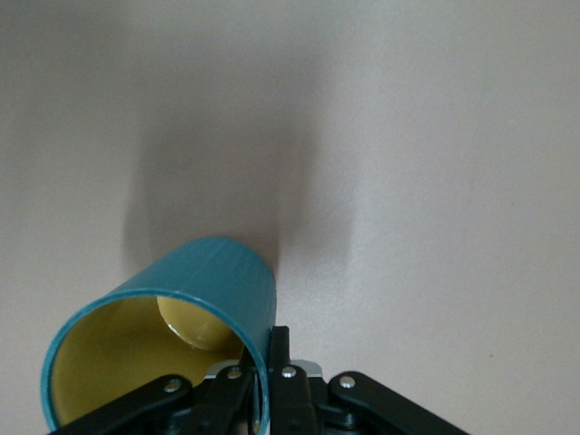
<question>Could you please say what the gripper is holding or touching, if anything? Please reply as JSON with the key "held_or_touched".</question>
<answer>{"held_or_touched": "blue cup with a yellow inside"}</answer>
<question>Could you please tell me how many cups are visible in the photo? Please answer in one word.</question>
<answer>One</answer>
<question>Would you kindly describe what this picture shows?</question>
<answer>A black gripper is at the bottom of the view beside a cup that is blue outside and yellow inside, set against a plain, pale surface with a soft shadow.</answer>
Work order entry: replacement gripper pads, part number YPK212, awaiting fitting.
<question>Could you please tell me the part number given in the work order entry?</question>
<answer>The part number is YPK212.</answer>
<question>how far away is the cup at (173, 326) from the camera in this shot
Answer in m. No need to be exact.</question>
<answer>0.20</answer>
